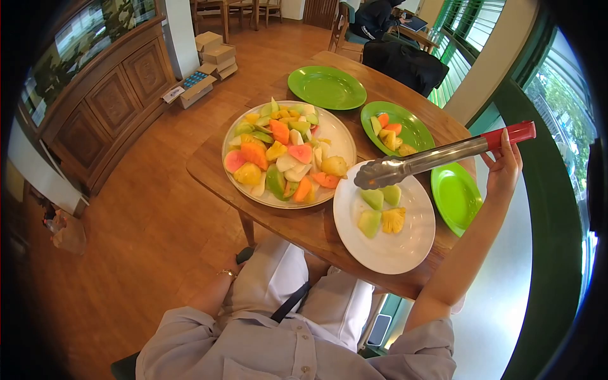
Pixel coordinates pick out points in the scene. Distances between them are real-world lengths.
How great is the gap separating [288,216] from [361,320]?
0.393 m

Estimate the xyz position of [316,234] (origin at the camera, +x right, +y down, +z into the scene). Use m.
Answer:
(0.019, 0.077, 0.318)

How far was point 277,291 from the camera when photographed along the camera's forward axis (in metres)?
0.424

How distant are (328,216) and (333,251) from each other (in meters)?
0.062

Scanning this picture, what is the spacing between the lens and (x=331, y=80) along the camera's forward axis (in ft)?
1.570

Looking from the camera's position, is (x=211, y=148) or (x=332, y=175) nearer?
(x=332, y=175)

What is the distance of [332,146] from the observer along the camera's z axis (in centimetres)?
39.6

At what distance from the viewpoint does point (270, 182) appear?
0.316 meters

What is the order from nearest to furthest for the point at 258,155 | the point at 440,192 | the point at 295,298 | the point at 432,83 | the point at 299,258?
the point at 258,155 < the point at 440,192 < the point at 295,298 < the point at 299,258 < the point at 432,83

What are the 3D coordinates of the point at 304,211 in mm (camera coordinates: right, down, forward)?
(-2, 40, 327)

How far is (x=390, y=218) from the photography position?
334mm

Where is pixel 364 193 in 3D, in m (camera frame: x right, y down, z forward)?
(0.108, 0.010, 0.349)

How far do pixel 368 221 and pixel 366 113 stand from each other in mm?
273

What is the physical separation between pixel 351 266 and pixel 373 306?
635 millimetres

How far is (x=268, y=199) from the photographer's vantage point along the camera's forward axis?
0.321 m

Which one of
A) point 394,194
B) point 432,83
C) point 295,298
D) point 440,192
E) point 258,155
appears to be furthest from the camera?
point 432,83

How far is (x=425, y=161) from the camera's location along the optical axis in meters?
0.234

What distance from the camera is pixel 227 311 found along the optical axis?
0.370 metres

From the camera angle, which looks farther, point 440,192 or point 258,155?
point 440,192

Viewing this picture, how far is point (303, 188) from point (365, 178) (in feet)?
0.310

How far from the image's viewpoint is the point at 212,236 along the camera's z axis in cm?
100.4

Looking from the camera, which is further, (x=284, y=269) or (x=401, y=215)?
(x=284, y=269)

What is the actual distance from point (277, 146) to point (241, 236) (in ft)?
2.779
